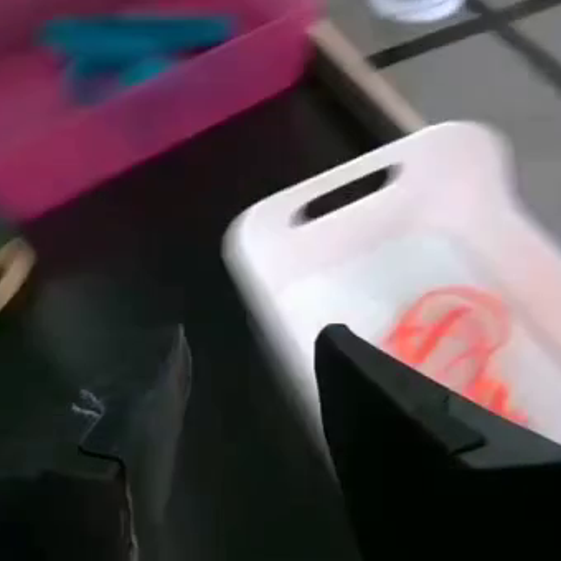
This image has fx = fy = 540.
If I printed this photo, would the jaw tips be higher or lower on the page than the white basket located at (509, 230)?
lower
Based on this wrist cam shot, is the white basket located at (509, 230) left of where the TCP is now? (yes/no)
no
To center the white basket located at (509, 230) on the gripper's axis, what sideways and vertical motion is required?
right by 0.133 m, down by 0.020 m
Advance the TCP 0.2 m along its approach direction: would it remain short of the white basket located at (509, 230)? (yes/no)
no
